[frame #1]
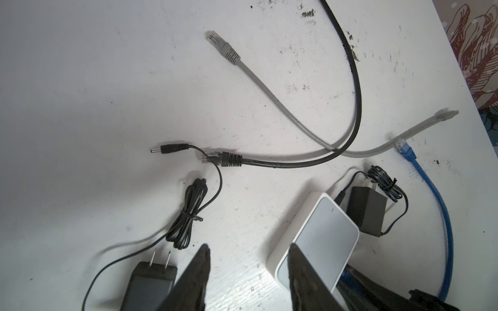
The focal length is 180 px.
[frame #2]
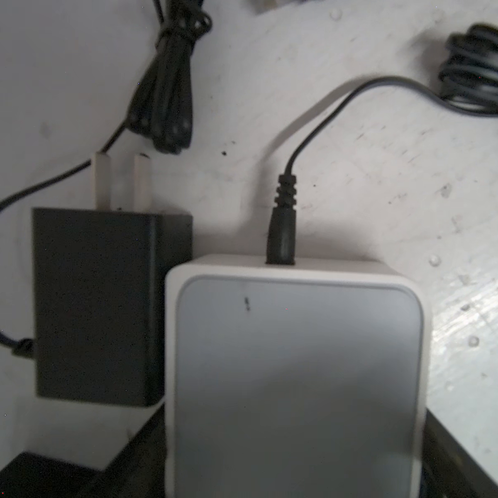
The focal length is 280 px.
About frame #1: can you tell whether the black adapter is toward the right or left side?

right

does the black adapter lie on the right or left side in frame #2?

left

